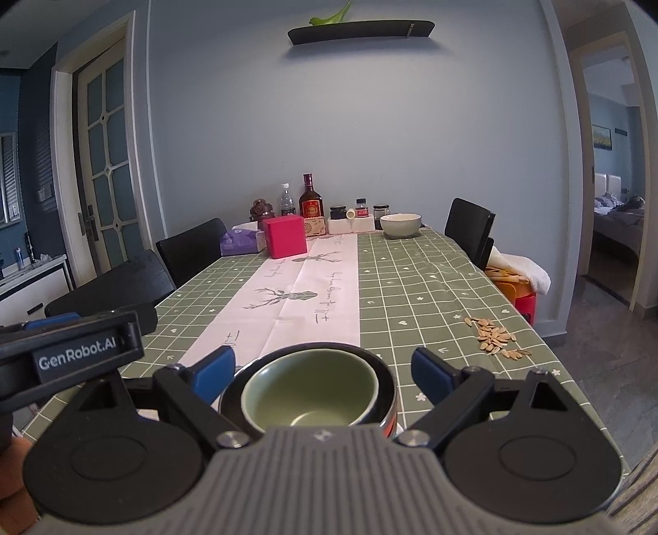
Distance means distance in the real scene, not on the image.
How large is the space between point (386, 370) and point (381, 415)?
46mm

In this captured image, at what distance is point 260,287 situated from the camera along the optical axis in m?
0.752

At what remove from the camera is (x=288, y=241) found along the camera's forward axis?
38.86 inches

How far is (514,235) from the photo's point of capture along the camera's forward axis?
4.098 feet

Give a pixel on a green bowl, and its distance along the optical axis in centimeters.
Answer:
(312, 391), 24.8 centimeters

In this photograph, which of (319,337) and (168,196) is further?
(168,196)

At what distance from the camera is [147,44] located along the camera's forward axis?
42.25 inches

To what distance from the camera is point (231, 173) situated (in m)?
1.292

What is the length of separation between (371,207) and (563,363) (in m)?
1.356

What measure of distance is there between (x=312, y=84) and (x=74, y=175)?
5.605 feet

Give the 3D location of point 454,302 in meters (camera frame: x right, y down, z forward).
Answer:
(0.254, 0.050, 0.561)

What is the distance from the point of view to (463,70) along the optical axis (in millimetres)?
1029

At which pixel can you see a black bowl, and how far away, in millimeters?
(388,391), 197 millimeters

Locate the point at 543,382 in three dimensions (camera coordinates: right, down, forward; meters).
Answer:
(0.066, 0.032, 0.071)

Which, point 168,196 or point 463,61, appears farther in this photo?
point 168,196

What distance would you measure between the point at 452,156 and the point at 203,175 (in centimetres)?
112.5

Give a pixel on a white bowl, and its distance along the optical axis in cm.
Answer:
[400, 224], 101.7 cm

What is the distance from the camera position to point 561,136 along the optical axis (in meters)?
1.043

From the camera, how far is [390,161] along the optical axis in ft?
3.977

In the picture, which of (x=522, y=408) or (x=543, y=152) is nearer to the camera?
(x=522, y=408)
